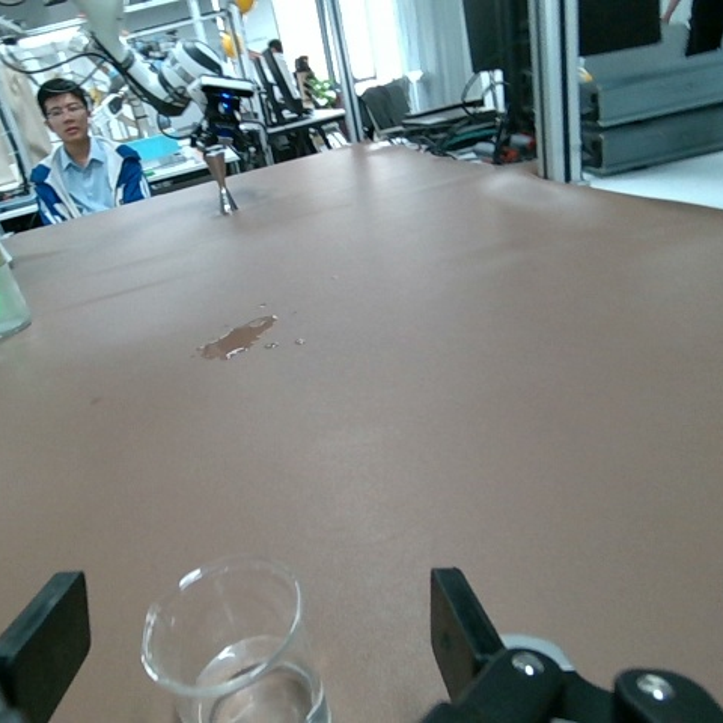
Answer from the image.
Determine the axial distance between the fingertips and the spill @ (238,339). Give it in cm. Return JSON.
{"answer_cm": 38.4}

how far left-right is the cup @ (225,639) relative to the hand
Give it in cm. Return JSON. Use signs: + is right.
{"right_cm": -1.9}

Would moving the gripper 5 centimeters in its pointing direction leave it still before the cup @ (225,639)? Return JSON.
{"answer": true}

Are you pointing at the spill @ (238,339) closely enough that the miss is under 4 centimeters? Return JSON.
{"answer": false}

